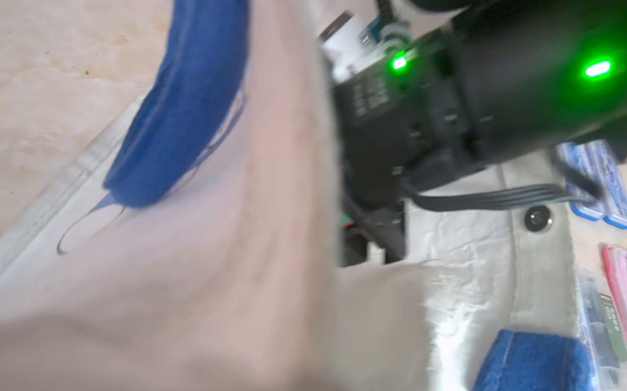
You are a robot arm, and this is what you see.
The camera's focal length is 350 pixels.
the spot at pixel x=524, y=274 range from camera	158 mm
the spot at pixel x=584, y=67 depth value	86 mm
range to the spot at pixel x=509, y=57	97 mm
